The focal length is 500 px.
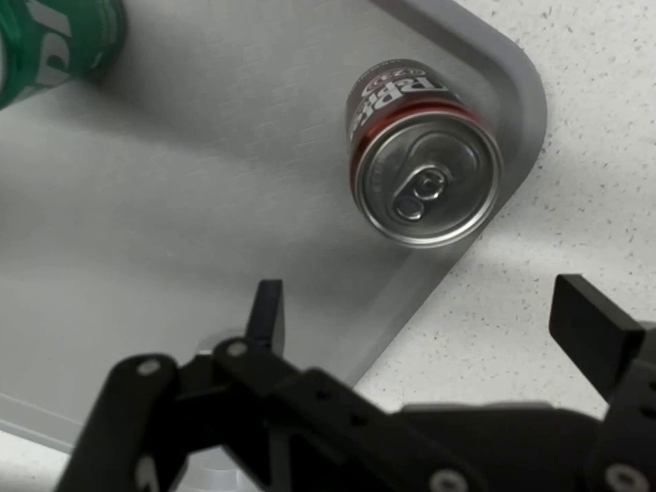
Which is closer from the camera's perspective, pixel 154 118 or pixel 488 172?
pixel 488 172

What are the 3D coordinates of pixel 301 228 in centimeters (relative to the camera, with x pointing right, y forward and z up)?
(-1.6, 31.1, 1.1)

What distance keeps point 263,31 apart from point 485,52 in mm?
112

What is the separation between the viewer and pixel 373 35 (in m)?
0.256

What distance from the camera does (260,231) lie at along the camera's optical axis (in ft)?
1.025

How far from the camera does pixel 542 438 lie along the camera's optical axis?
8.6 centimetres

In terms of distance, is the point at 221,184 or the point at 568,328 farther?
the point at 221,184

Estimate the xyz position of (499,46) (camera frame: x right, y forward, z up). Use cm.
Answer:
(8.4, 24.5, 9.8)

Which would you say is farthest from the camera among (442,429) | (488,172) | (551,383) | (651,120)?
(551,383)

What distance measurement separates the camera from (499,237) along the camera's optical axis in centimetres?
31.5

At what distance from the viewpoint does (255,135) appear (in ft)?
0.926

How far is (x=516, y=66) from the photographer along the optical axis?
249mm

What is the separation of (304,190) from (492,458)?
0.758 feet

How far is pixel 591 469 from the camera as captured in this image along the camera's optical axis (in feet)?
0.231

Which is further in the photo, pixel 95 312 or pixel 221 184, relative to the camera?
pixel 95 312

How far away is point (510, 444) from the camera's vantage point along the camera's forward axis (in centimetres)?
8.5

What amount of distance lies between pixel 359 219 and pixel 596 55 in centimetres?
15.4

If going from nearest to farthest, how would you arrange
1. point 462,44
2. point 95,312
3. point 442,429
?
point 442,429 < point 462,44 < point 95,312

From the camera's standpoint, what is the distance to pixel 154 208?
0.306 meters

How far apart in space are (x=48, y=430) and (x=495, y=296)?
360 millimetres

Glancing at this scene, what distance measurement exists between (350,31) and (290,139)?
0.215ft

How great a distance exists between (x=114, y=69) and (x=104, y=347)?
0.654 ft

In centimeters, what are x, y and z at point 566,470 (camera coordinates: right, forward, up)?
(3.7, 7.9, -3.5)
